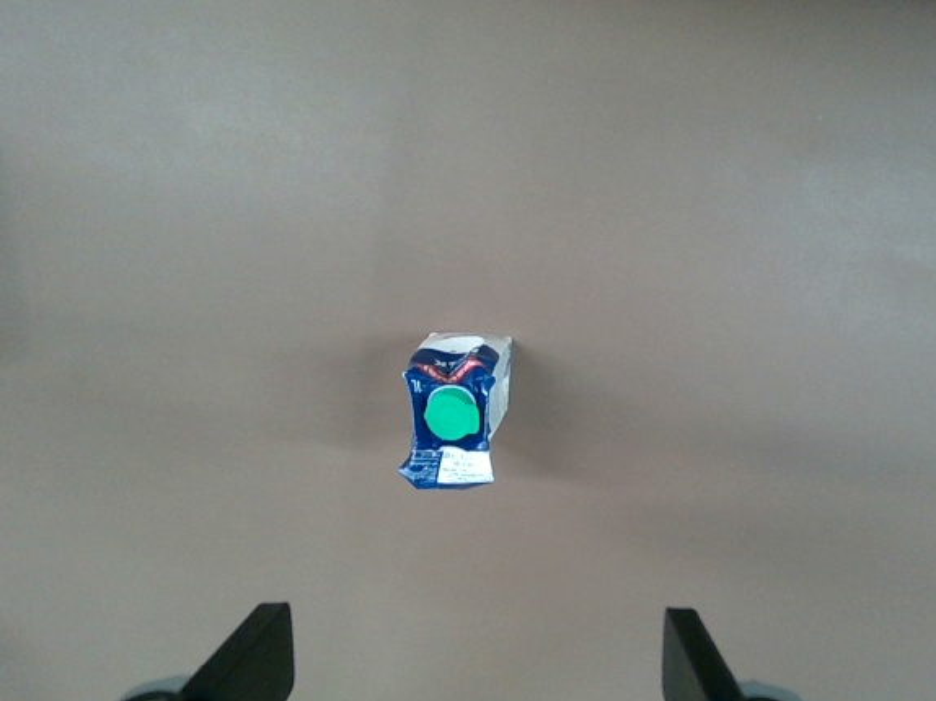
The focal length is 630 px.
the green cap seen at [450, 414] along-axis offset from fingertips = 0.232 m
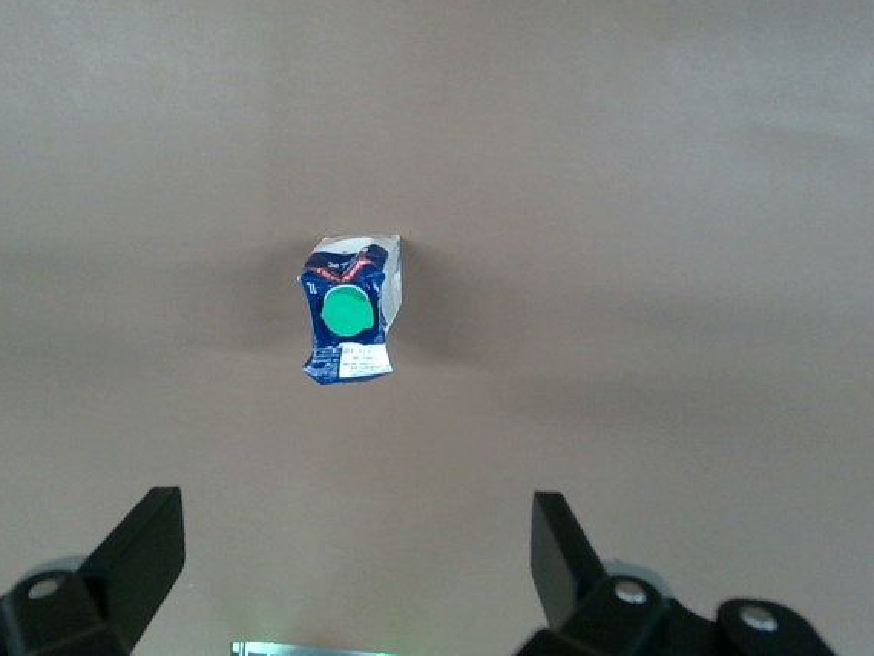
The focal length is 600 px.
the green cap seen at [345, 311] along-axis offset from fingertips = 0.230 m
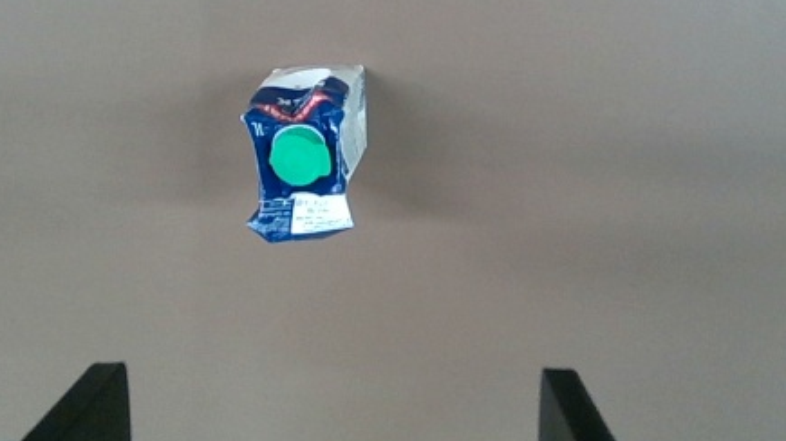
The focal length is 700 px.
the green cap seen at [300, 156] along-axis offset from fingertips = 0.230 m
